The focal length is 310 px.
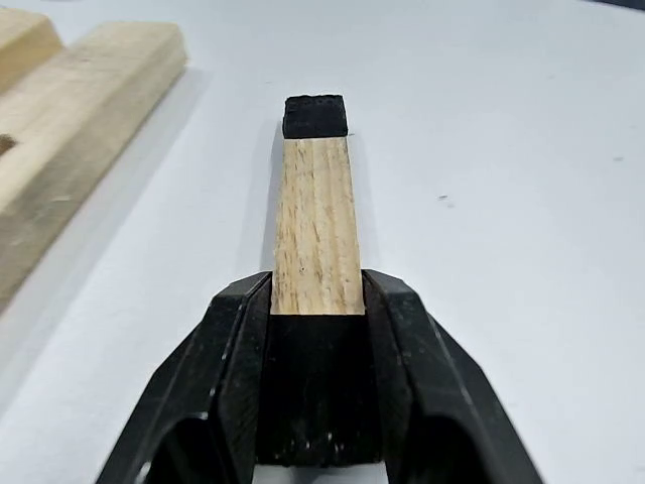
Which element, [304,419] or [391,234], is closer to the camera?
[304,419]

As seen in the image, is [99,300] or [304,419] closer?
[304,419]

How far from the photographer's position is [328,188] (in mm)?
115

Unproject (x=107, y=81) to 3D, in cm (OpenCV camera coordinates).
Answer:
(-9.8, -8.3, 14.1)

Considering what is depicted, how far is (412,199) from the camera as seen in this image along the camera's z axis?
5.21 inches

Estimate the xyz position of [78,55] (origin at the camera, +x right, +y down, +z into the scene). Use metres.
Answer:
(-0.122, -0.103, 0.152)

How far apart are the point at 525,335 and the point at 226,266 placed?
0.106 m

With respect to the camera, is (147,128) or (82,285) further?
(147,128)

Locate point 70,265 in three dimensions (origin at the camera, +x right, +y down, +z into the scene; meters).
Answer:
(-0.091, 0.002, 0.111)

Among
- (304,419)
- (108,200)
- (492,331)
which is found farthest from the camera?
(108,200)

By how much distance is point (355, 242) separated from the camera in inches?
4.02

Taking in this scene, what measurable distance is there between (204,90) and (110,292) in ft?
0.437

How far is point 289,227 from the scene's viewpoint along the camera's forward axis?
0.106 metres

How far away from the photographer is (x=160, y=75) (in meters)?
0.168

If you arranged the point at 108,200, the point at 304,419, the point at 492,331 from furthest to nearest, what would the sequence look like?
the point at 108,200 → the point at 492,331 → the point at 304,419

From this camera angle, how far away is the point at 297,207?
4.36 inches

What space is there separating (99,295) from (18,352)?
0.088 feet

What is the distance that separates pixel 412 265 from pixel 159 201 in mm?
108

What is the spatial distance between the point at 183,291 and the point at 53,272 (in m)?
0.047

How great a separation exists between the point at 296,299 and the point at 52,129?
11.8 cm

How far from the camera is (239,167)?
0.474ft

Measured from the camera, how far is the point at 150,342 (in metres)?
0.098

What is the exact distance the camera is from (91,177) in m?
0.131
